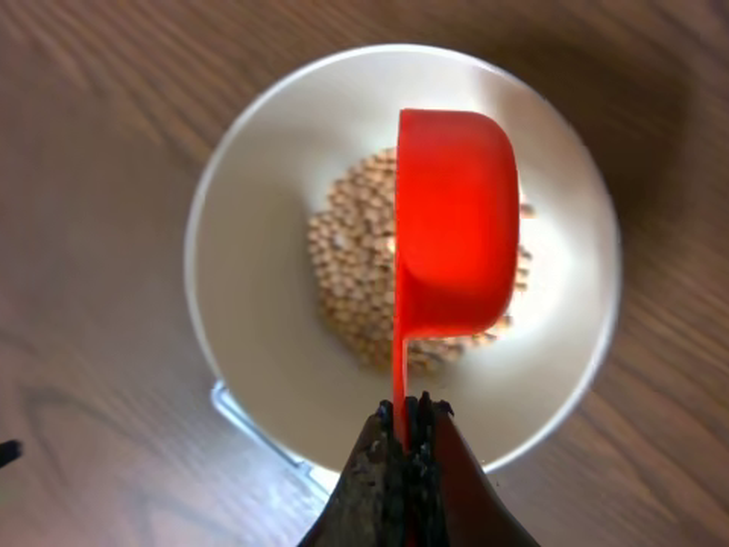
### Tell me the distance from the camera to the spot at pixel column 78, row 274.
35.8 centimeters.

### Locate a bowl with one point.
column 249, row 350

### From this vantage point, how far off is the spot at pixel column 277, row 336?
23.7 centimeters.

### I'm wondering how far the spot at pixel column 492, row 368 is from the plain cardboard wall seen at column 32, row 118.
Not in frame.

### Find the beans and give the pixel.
column 354, row 260

